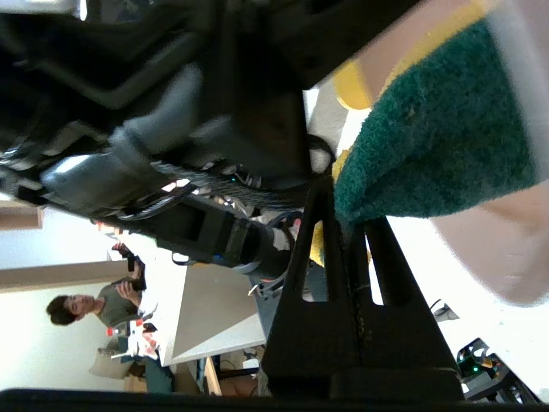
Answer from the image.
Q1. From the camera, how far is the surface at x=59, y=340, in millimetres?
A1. 3424

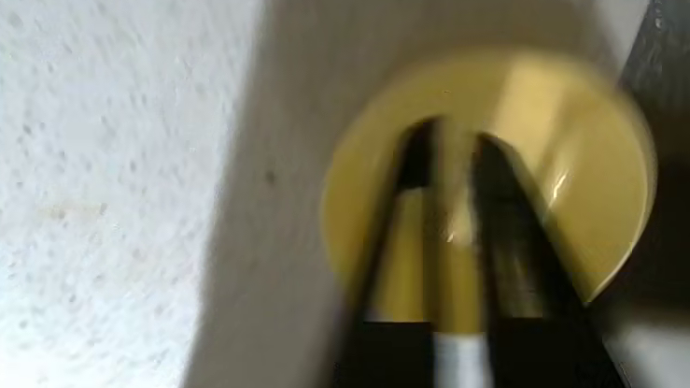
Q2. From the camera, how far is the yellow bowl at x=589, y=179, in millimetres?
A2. 237

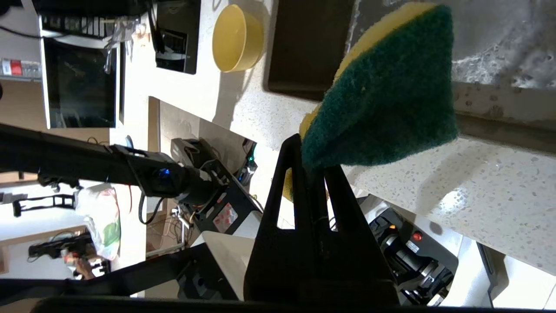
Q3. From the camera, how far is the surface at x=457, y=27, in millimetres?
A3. 450

